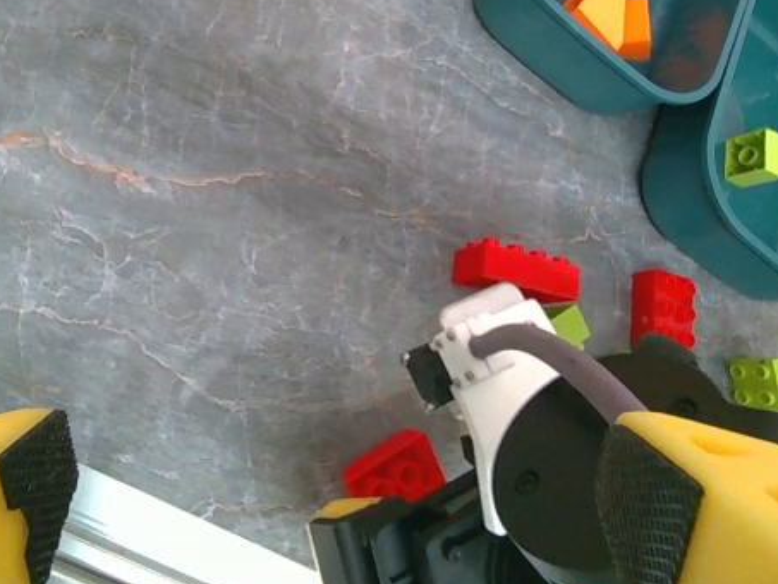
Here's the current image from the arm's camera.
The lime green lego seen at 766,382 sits 42.3 cm from the camera.
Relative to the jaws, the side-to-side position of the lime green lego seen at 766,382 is 27.2 cm to the right.
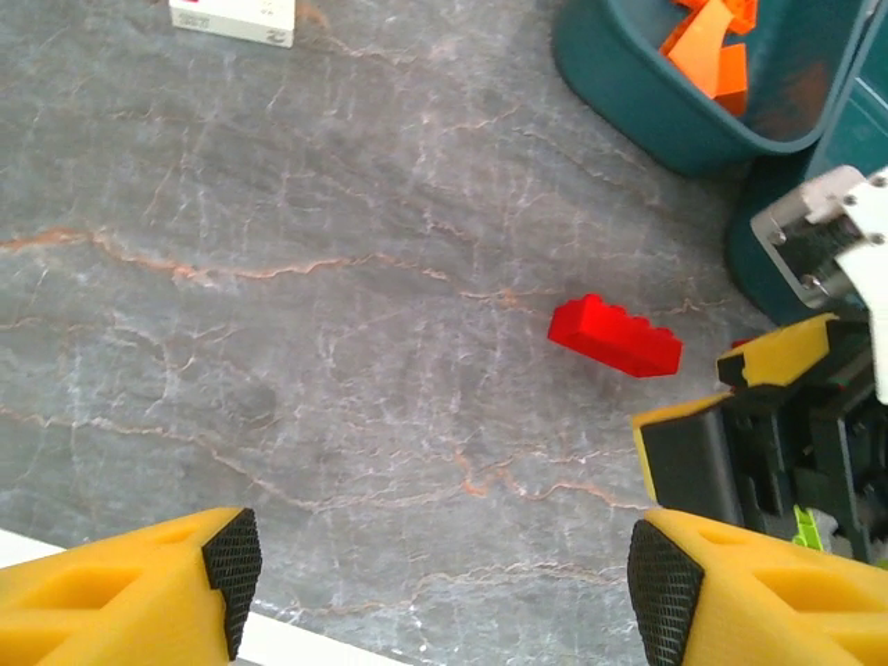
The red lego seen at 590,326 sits 27.4 cm from the camera.
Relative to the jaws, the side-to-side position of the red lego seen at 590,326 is 7.3 cm to the right.
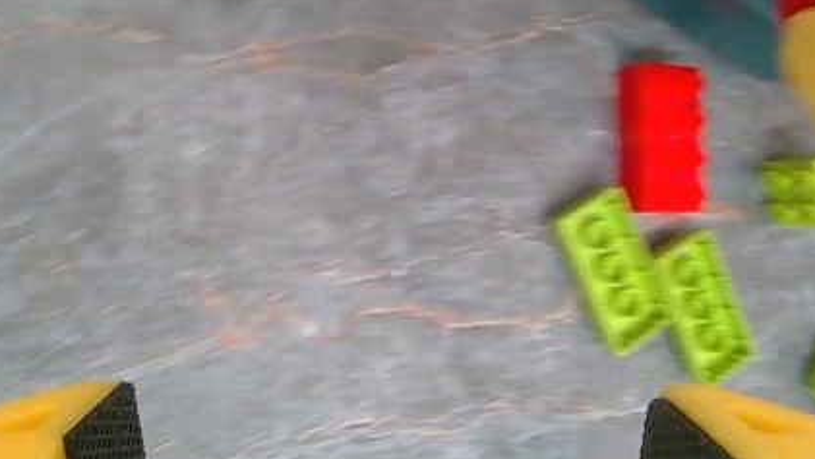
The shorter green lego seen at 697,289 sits 33.7 cm from the camera.
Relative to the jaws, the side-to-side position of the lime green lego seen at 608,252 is 9.1 cm to the right.
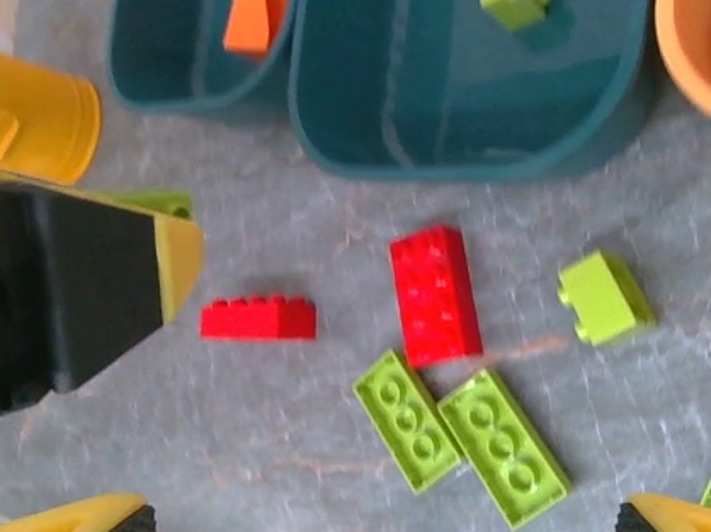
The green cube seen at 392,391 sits 33.6 cm from the camera.
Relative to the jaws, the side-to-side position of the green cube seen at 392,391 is 0.5 cm to the right.
